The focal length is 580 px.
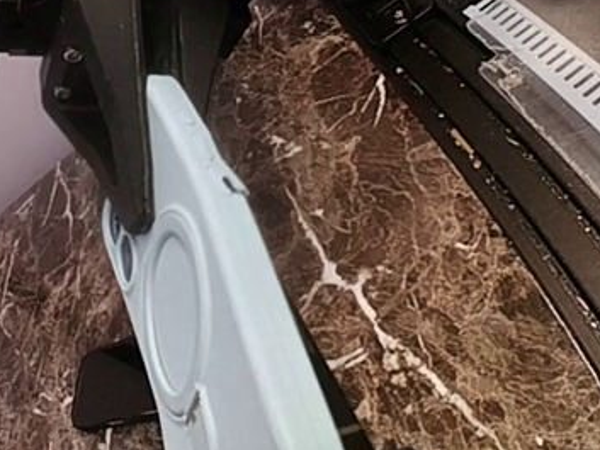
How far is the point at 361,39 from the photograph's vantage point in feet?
1.714

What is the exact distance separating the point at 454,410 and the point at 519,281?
82mm

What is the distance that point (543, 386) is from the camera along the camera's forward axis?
284mm

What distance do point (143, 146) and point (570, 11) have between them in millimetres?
373

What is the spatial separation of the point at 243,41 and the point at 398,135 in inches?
11.43

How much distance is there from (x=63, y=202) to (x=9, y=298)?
0.137 m

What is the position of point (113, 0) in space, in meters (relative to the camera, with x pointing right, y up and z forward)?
(-0.057, 0.069, 0.165)

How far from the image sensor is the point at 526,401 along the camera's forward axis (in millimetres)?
285

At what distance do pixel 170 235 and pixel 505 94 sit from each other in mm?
318

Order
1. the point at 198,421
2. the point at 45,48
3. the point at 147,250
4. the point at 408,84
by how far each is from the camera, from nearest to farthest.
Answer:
the point at 198,421
the point at 147,250
the point at 45,48
the point at 408,84

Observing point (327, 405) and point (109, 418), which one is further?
point (109, 418)

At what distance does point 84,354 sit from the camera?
1.638 ft

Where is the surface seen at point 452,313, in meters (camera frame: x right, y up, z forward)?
(0.091, -0.053, 0.337)

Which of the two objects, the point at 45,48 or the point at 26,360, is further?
the point at 26,360

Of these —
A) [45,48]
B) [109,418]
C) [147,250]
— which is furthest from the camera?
[109,418]

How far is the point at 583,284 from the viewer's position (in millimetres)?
299

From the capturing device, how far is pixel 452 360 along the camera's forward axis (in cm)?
32.2

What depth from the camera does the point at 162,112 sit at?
16.1 cm

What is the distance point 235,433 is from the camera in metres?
0.113

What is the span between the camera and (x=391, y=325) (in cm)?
35.6

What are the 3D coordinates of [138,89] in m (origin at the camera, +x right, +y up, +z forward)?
(-0.048, 0.041, 0.166)

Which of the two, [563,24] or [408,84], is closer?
[563,24]

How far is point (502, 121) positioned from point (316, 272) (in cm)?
16.8
